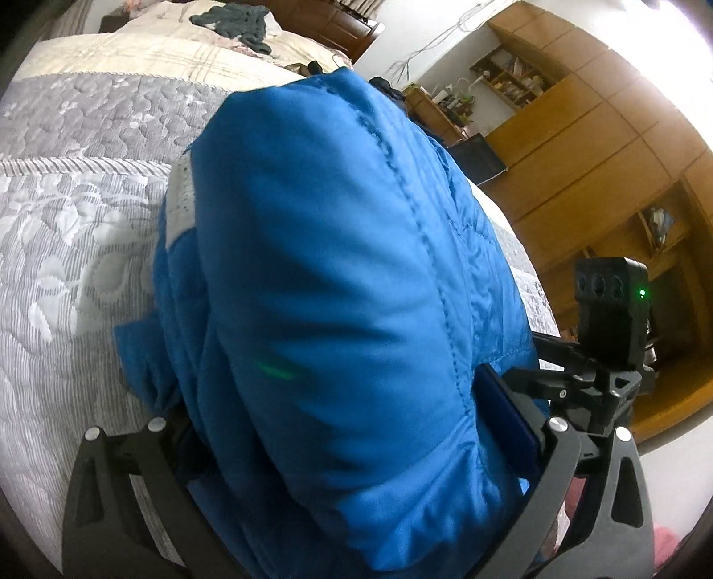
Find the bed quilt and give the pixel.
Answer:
(67,249)

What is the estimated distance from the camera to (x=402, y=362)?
0.06 meters

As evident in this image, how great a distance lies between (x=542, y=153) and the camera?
137.8cm

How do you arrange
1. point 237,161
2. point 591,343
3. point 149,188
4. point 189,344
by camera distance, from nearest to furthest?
point 237,161 < point 189,344 < point 149,188 < point 591,343

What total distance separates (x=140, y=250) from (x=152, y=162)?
68 millimetres

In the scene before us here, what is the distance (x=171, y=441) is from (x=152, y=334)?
0.170 feet

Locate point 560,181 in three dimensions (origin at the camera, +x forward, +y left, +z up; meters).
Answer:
(1.304, -1.306, 0.727)

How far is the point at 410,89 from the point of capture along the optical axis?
7.340ft

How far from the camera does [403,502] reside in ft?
0.18

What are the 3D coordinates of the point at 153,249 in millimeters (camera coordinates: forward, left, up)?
(109, 104, 22)

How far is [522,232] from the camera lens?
154.1cm

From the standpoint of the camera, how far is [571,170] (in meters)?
1.23

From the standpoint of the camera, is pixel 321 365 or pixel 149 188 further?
pixel 149 188

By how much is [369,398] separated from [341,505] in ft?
0.10

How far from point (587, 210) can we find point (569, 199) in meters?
0.15

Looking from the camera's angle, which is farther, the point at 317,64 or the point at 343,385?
the point at 317,64

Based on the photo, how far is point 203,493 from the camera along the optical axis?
0.07 m

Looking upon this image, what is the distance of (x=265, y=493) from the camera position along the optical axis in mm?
66
